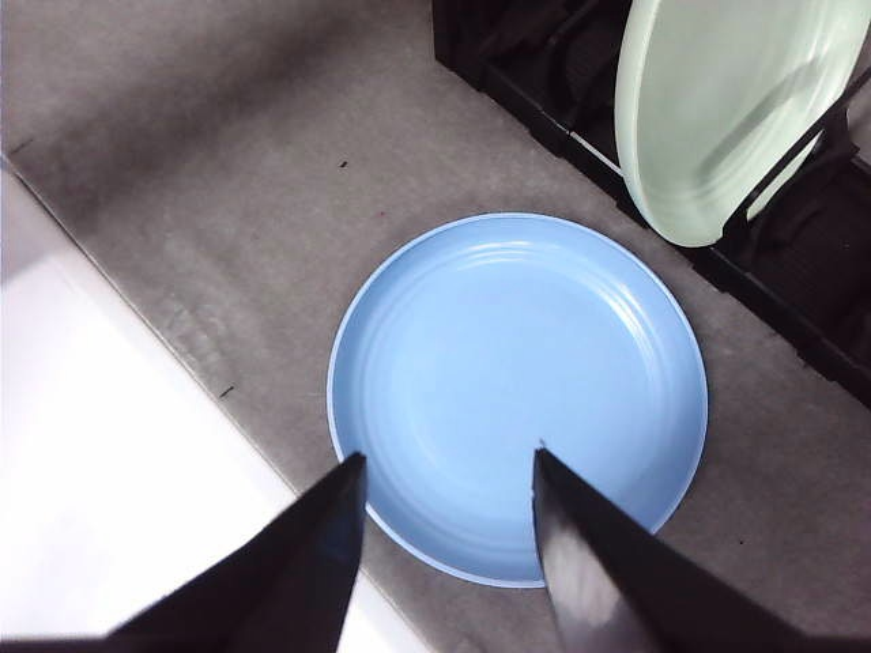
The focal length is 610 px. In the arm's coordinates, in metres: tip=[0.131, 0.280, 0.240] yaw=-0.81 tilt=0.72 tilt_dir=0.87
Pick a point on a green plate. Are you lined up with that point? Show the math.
Green plate: pixel (721, 109)
Going straight down, the gripper lands at: (482, 515)
Error right in the image ≈ 0.135 m
Error up in the image ≈ 0.211 m
Image right, in the arm's axes = (cos(yaw), sin(yaw)) = (cos(-0.81), sin(-0.81)) = (0.689, -0.724)
Image up, in the arm's axes = (-sin(yaw), cos(yaw)) = (0.724, 0.689)
Move = error right * image right + error up * image up = 0.135 * (0.689, -0.724) + 0.211 * (0.724, 0.689) = (0.246, 0.048) m
Goal = tip + move = (0.131, 0.280) + (0.246, 0.048) = (0.377, 0.328) m
Length of the move = sqrt(0.246^2 + 0.048^2) = 0.251 m
Lined up (within 0.02 m)? 0.251 >= 0.02, so no
